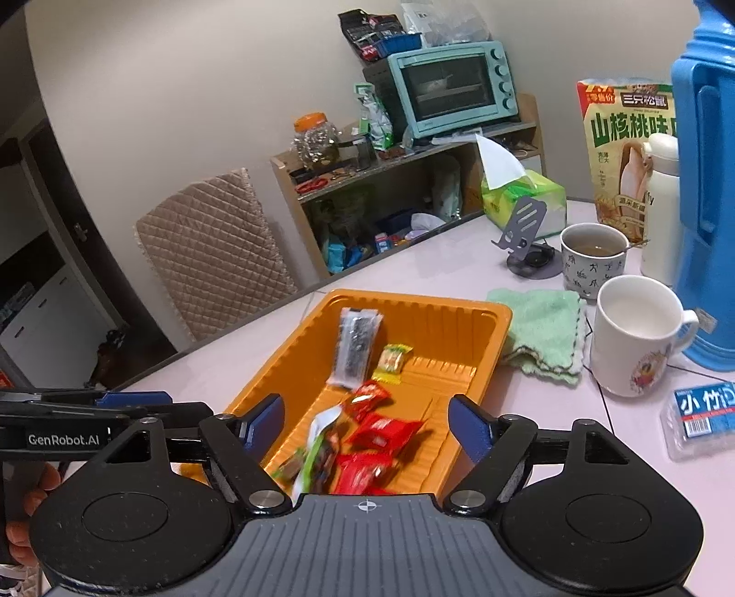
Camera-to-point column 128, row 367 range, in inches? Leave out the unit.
81.6

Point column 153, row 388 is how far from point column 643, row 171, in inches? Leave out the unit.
32.0

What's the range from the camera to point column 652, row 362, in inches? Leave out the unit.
8.0

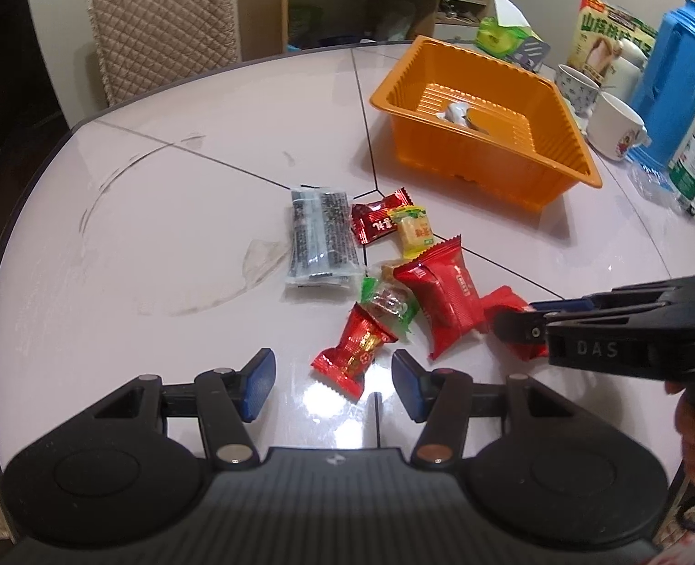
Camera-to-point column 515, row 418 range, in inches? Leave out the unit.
2.8

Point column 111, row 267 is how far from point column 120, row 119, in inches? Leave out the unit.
10.3

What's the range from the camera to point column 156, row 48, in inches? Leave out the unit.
27.8

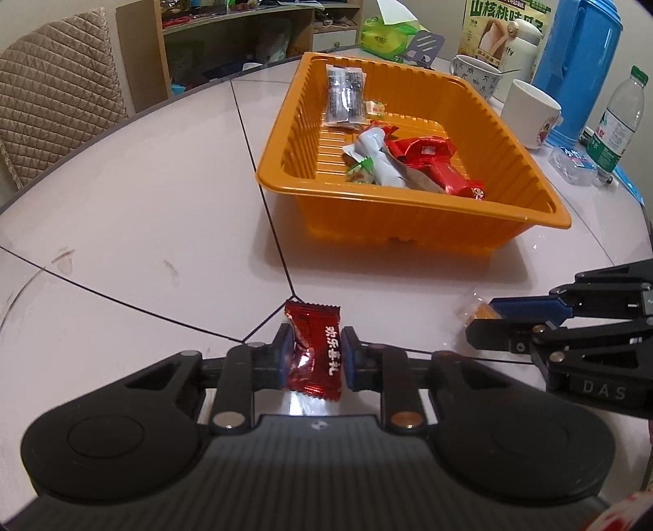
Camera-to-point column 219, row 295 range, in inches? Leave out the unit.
7.4

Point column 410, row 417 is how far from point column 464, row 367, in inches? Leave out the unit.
1.4

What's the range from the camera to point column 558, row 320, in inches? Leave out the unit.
5.3

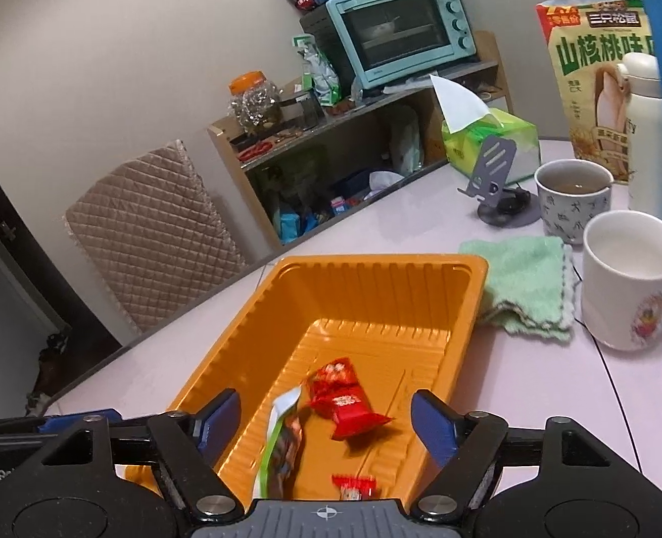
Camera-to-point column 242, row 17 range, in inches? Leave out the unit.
41.1

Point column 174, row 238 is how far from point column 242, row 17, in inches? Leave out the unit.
30.5

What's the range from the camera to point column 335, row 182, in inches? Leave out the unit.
52.5

